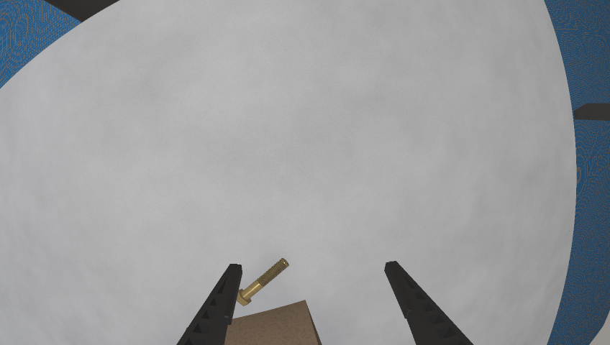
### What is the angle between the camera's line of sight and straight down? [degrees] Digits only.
12

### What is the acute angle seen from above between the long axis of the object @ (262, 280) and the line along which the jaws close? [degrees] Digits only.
43

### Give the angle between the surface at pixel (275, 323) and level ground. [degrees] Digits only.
90

